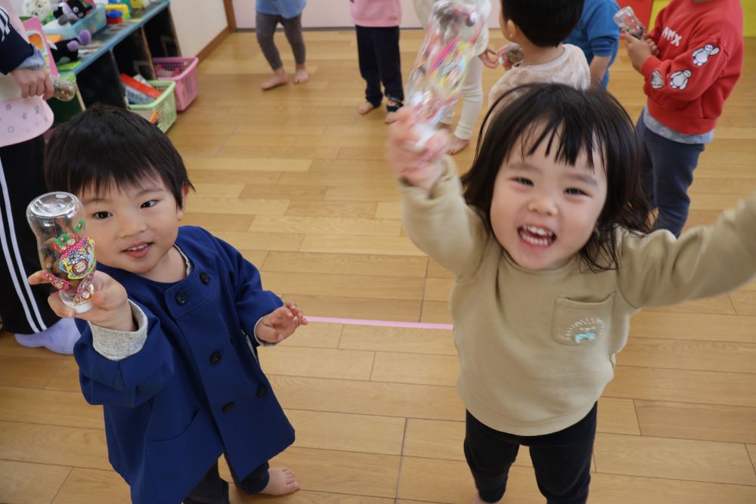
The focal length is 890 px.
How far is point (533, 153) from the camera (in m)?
1.161
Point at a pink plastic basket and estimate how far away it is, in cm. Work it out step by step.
Location: (181, 78)
Edges: (174, 57), (190, 103)
Apparent size = sqrt((190 - 174)^2 + (103 - 57)^2) = 49 px
Actual size ≈ 16.4 cm
Depth = focal length * actual size / apparent size = 890 * 16.4 / 49 = 297.9 cm
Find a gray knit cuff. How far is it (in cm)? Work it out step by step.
Location: (120, 338)
Edges: (95, 350), (146, 323)
Apparent size = sqrt((146 - 95)^2 + (350 - 323)^2) = 58 px
Actual size ≈ 7.7 cm
Depth = focal length * actual size / apparent size = 890 * 7.7 / 58 = 118.2 cm
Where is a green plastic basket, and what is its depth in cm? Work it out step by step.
Location: (162, 104)
Edges: (162, 81), (162, 131)
Apparent size = 131 - 81 = 50 px
Actual size ≈ 15.7 cm
Depth = focal length * actual size / apparent size = 890 * 15.7 / 50 = 279.5 cm
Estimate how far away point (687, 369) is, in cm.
181.9
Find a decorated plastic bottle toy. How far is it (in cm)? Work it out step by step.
Location: (64, 246)
Edges: (48, 193), (82, 311)
Apparent size = sqrt((82 - 48)^2 + (311 - 193)^2) = 123 px
Actual size ≈ 15.2 cm
Depth = focal length * actual size / apparent size = 890 * 15.2 / 123 = 110.0 cm
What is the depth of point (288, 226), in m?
2.322
